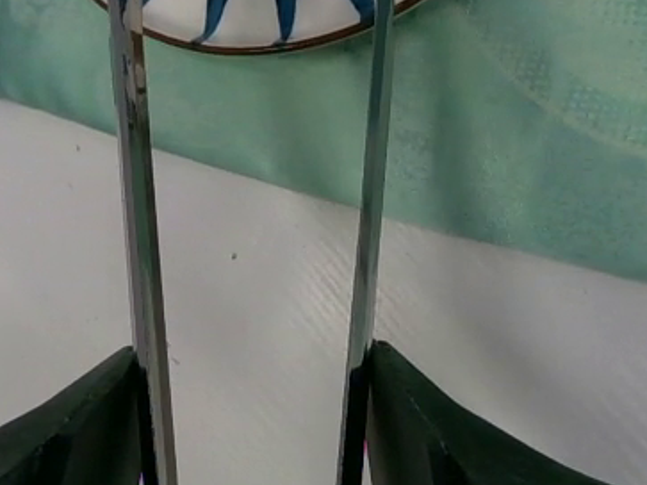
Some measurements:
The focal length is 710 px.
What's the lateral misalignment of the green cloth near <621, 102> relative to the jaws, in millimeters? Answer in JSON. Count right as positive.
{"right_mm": 95}
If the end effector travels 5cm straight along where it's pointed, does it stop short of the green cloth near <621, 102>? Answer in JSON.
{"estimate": true}
